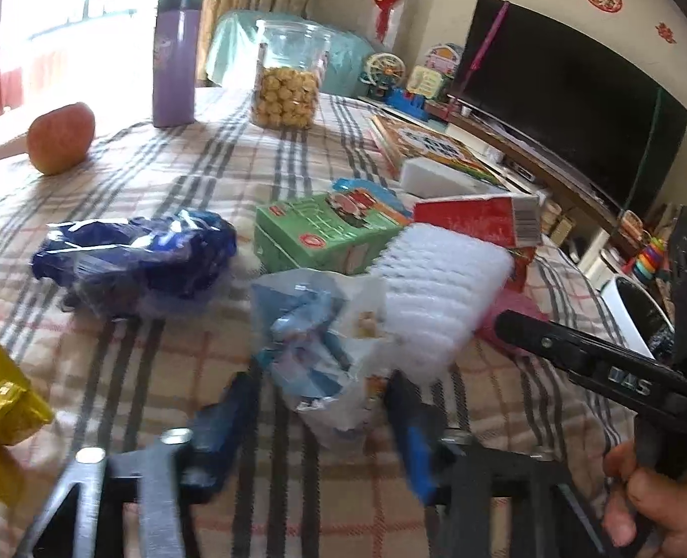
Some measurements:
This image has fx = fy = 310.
<question>Give the pixel coordinates of the crumpled blue-white plastic wrapper. Write N/A for anything that's not in the picture.</question>
<answer>(321, 340)</answer>
<question>is the surface at (501, 187) further away than 600 mm from cam
True or false?</question>
<answer>False.</answer>
<question>what is distance of the surface at (334, 126) to the camera
[millimetres]</question>
<answer>422</answer>
